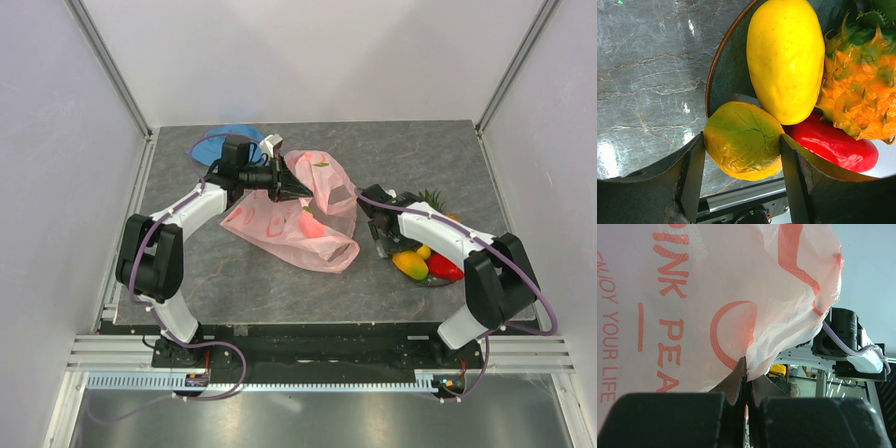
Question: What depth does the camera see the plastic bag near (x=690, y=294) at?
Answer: Approximately 0.175 meters

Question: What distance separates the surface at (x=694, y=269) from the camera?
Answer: Approximately 0.174 meters

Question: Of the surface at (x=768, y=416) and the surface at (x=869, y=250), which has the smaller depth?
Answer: The surface at (x=768, y=416)

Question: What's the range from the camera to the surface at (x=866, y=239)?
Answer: Approximately 0.573 meters

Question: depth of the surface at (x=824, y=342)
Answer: Approximately 0.298 meters

